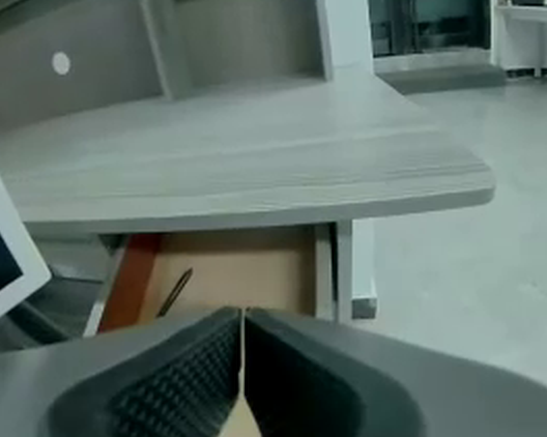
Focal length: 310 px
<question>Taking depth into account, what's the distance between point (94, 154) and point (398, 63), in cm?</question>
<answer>Approximately 323.8 cm.</answer>
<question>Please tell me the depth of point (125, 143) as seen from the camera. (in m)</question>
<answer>Approximately 0.315 m.</answer>
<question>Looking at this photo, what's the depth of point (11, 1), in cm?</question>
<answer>Approximately 43.5 cm.</answer>
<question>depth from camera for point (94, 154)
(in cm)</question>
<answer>Approximately 30.3 cm.</answer>
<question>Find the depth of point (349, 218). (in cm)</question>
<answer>Approximately 17.1 cm.</answer>
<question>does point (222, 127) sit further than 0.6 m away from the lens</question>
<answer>No.</answer>
